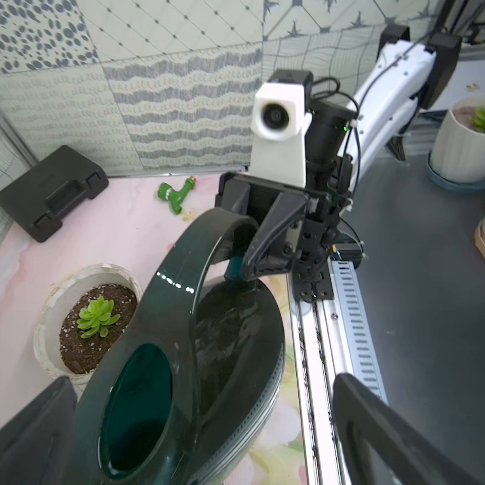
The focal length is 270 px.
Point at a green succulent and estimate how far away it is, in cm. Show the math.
Location: (97, 319)
Edge pixels: (86, 306), (108, 332)
Apparent span = √((108 - 86)² + (332 - 306)²) = 34 px
Actual span ≈ 5.0 cm
Depth = focal length · actual span / apparent span = 270 · 5.0 / 34 = 39.7 cm
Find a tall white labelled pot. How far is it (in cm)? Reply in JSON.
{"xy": [97, 275], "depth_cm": 45.9}
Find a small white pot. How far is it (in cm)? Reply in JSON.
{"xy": [469, 154], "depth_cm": 54.8}
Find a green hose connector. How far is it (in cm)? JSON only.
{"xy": [173, 196], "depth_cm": 67.9}
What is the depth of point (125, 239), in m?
0.659
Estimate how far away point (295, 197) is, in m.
0.218
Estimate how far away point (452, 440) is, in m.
0.381
